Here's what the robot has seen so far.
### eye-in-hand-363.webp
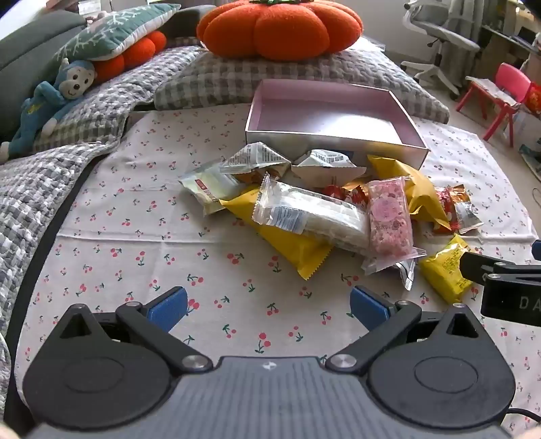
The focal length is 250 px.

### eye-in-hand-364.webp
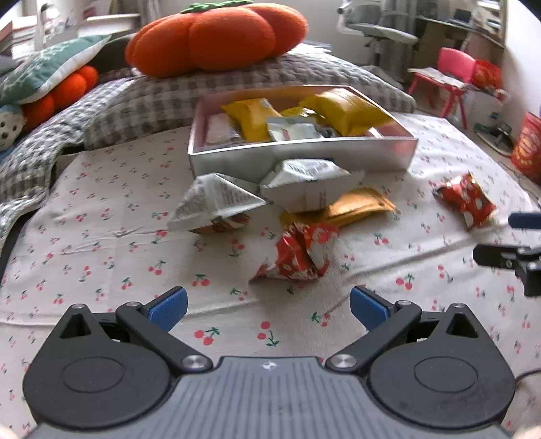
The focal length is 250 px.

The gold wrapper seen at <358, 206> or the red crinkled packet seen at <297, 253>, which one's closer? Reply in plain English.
The red crinkled packet is the nearer one.
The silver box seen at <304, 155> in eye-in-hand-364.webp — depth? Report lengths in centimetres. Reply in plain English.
Roughly 23.6 cm.
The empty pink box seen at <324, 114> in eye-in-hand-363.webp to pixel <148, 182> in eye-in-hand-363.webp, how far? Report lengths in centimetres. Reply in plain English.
Around 31.3 cm.
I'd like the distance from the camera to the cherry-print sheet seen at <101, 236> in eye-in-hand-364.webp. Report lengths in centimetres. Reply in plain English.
Depth: 22.2 cm.
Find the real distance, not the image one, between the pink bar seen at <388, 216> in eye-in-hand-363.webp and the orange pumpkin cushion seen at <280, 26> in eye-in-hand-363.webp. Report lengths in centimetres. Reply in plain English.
Roughly 37.8 cm in a straight line.
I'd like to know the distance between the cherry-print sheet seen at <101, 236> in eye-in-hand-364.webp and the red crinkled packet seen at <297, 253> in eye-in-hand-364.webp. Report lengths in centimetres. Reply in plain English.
Straight line: 20.3 cm.
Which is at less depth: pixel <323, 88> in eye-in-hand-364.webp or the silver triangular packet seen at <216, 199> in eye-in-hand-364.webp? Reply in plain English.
The nearer one is the silver triangular packet seen at <216, 199> in eye-in-hand-364.webp.
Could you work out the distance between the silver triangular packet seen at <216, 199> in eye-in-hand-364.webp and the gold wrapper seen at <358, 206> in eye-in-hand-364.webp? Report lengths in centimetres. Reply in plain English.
About 12.1 cm apart.
